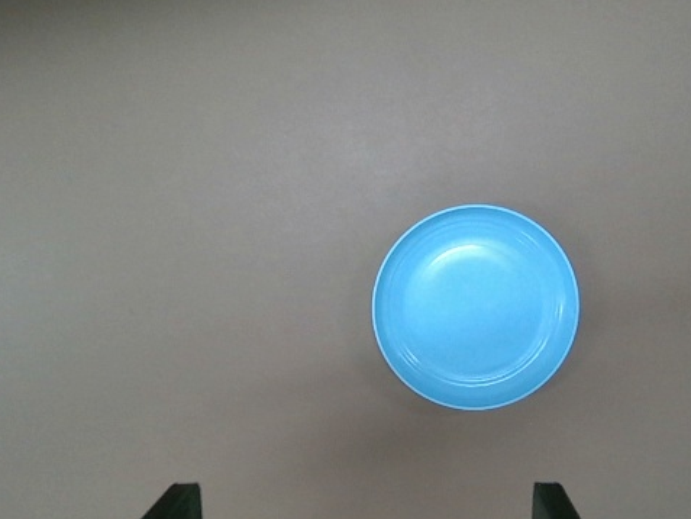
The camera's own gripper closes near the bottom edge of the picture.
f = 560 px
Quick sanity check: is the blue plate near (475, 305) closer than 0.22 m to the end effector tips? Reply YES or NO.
NO
